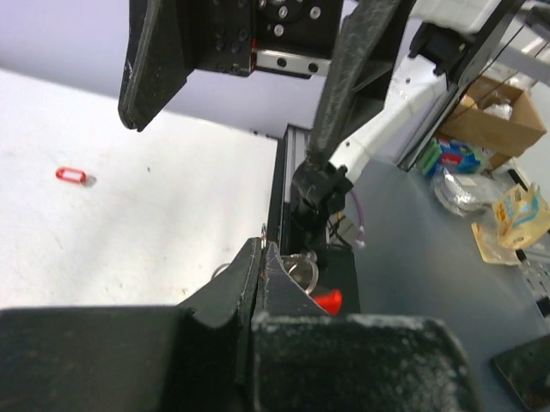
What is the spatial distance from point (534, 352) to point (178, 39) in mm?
681

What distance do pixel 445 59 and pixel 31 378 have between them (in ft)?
1.635

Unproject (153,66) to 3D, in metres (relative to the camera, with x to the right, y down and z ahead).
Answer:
(-0.054, -0.065, 0.151)

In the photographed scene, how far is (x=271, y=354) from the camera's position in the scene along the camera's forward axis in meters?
0.031

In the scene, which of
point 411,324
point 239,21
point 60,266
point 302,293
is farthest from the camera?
point 60,266

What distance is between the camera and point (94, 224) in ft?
1.692

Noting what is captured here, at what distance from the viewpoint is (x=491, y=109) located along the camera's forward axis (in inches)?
36.44

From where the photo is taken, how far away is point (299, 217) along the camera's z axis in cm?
59.8

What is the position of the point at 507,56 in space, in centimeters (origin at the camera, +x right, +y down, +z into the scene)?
(45.1, -29.6, 64.3)

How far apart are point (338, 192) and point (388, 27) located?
377mm

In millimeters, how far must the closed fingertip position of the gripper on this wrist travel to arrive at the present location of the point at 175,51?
106

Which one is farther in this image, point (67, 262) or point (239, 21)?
point (67, 262)

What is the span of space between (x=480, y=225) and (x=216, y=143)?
60.3cm

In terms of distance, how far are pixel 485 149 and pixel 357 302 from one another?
2.067 feet

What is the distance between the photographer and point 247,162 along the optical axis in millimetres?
705

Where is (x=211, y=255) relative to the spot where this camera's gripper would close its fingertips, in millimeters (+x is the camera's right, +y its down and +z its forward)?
(-91, 54, 382)

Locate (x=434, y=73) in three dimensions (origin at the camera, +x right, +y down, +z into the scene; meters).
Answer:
(0.207, -0.176, 0.431)

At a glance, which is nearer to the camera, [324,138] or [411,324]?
[411,324]

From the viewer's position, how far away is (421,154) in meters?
0.798

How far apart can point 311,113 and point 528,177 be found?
2424 millimetres

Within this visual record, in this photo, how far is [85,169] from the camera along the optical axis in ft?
1.913

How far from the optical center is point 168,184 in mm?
606

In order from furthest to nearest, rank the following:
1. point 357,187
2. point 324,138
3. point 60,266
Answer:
point 357,187 → point 60,266 → point 324,138

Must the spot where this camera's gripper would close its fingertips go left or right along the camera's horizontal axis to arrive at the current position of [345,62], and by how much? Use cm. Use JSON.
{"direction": "right", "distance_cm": 3.4}

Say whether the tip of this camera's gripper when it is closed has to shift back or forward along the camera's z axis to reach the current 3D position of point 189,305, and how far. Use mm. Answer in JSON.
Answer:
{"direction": "back", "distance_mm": 72}

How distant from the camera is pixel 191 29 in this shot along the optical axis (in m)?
0.178
